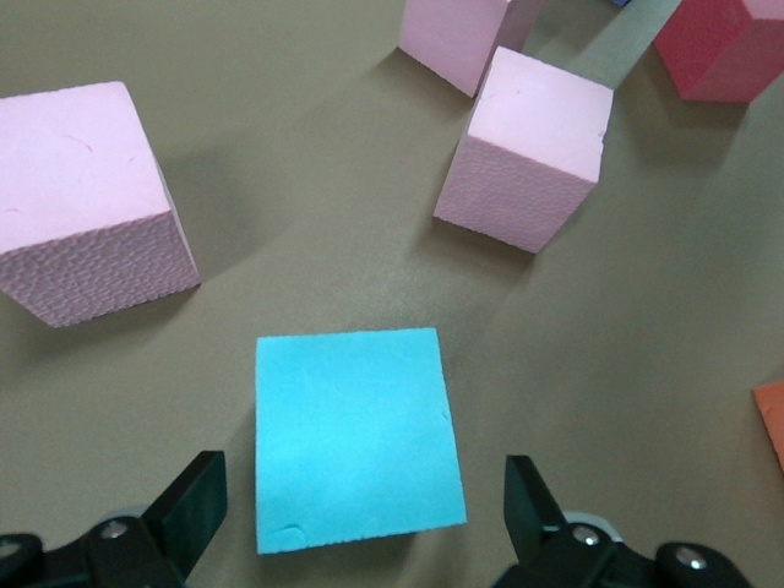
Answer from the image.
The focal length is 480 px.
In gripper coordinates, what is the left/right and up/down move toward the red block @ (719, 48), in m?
You'd move 0.215 m right and 0.208 m up.
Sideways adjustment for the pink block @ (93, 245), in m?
0.092 m left, more or less.
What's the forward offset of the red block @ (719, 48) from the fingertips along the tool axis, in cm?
Around 15.3 cm to go.
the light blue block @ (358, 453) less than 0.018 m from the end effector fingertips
no
